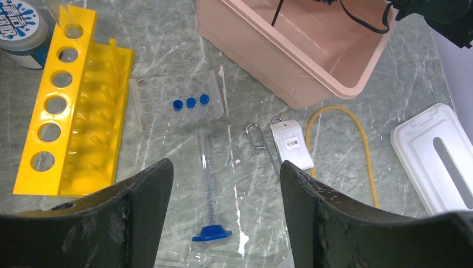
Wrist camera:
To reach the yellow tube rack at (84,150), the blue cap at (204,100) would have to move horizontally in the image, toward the left.
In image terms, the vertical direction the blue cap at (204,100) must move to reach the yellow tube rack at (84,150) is down.
